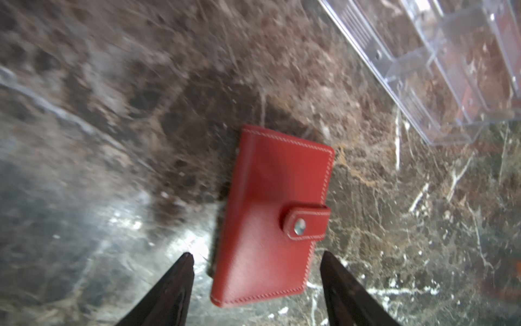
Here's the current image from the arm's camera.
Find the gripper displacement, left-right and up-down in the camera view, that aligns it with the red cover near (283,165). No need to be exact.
I'd say 2 centimetres right and 3 centimetres up.

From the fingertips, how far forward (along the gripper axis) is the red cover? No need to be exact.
4 centimetres from the fingertips.

